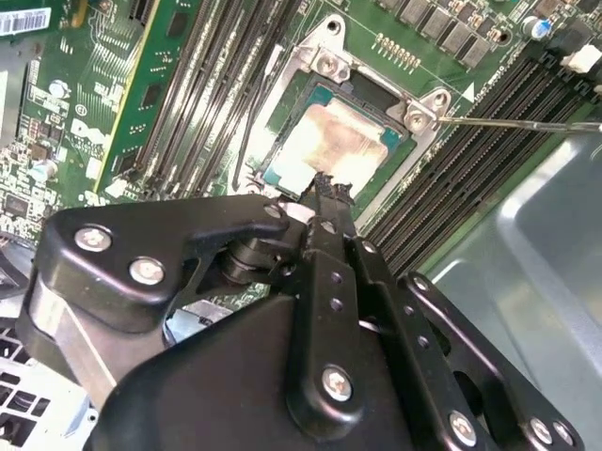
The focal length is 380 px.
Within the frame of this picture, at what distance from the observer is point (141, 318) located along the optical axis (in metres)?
0.066

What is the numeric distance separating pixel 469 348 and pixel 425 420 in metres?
0.042

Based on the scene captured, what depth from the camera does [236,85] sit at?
0.530 ft

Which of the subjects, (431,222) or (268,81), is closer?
(268,81)

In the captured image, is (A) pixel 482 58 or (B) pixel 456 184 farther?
(B) pixel 456 184

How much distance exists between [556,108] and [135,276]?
182mm

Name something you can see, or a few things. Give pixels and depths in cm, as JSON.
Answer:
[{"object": "cpu", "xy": [340, 143], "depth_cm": 16.9}]

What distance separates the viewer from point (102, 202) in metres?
0.200

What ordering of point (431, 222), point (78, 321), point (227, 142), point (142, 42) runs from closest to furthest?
point (78, 321)
point (142, 42)
point (227, 142)
point (431, 222)

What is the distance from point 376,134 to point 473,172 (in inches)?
2.13

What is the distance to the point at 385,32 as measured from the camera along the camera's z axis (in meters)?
0.149

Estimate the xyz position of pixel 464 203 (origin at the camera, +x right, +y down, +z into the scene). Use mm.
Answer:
(85, -11, 193)

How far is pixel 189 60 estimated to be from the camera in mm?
155

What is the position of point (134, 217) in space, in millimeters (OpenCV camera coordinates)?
(-35, -1, 80)

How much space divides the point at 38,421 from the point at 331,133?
0.232 meters

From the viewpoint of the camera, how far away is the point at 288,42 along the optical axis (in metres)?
0.152

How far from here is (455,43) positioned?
0.475 ft

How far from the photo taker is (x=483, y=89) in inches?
6.33
